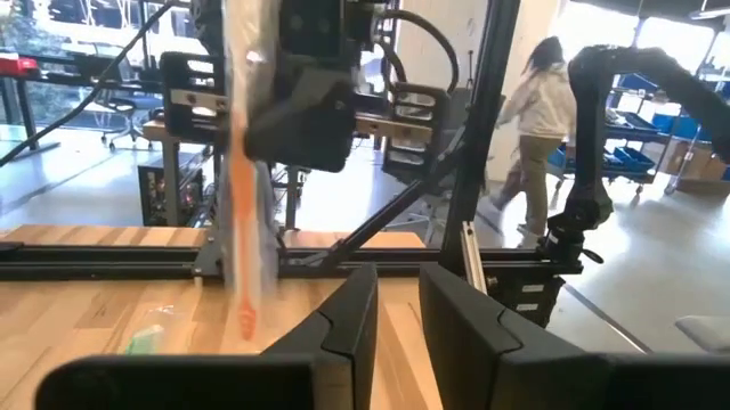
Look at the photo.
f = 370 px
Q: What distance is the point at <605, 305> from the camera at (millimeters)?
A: It's 2356 mm away.
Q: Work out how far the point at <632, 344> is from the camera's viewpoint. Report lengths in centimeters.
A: 200.2 cm, roughly.
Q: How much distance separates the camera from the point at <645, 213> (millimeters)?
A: It's about 4393 mm away.
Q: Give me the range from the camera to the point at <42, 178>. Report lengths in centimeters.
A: Depth: 308.2 cm.
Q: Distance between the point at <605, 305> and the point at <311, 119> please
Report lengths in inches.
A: Roughly 108.0 in.
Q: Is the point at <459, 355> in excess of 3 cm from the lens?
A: Yes
